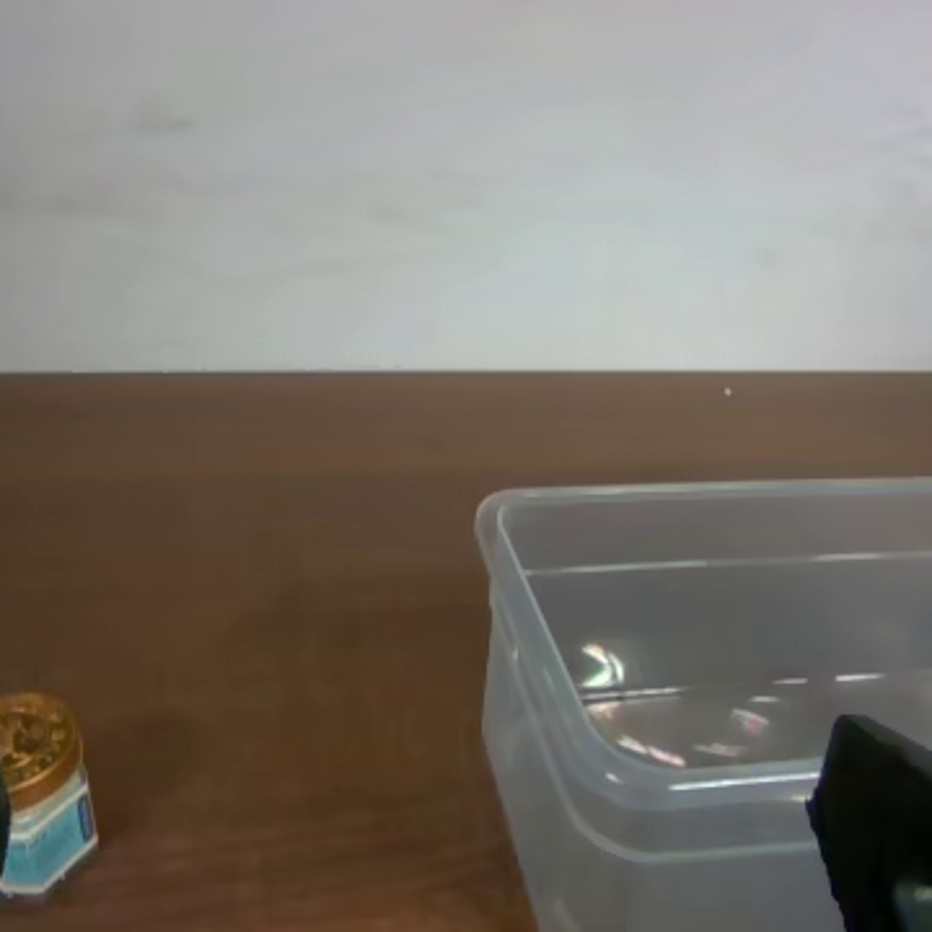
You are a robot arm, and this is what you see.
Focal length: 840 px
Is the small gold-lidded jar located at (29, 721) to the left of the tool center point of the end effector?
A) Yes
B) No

A

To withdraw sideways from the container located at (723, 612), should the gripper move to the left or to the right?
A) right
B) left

B

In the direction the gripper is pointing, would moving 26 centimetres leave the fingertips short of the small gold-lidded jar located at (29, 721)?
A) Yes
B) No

B

